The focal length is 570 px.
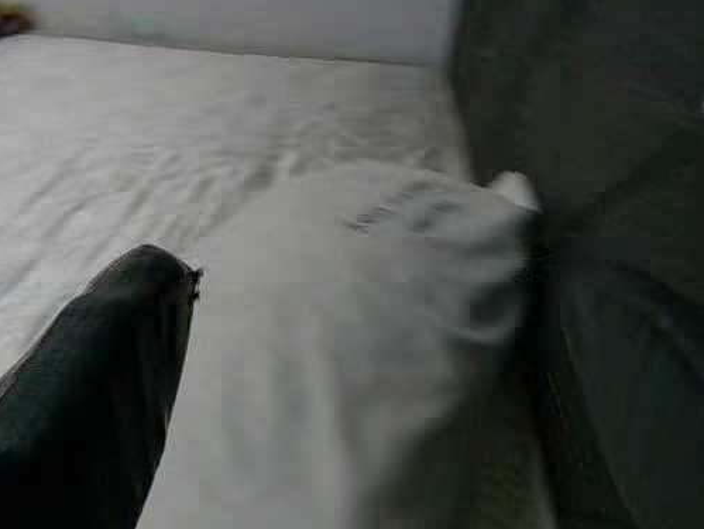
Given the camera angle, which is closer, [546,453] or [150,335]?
[150,335]

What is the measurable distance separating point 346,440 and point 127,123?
0.894m

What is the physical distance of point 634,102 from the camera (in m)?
0.408

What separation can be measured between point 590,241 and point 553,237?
0.084 meters

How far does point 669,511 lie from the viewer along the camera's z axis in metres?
0.077

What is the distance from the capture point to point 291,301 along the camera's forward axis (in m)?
0.417

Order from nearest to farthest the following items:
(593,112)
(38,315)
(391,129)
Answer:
(593,112), (38,315), (391,129)

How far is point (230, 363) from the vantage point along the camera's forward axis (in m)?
0.371

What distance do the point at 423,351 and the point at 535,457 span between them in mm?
191

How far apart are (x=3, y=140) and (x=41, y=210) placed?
26.0cm

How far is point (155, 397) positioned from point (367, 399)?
0.294 meters

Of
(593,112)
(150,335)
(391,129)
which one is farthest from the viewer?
(391,129)

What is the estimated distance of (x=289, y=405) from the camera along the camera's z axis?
0.350 metres

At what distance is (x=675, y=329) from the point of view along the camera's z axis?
0.253 feet

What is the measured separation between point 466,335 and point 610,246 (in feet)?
0.410

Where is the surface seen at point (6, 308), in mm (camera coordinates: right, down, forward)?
(-393, 50, 639)

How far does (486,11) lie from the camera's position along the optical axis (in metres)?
0.948

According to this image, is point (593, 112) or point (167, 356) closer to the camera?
point (167, 356)

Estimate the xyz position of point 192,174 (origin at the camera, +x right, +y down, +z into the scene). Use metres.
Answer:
(-0.256, -0.145, 0.910)

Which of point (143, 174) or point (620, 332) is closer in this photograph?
point (620, 332)

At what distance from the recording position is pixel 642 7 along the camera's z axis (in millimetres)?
409

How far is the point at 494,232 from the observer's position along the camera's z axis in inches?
21.98

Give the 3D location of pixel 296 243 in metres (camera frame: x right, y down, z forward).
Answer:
(-0.046, -0.018, 0.480)
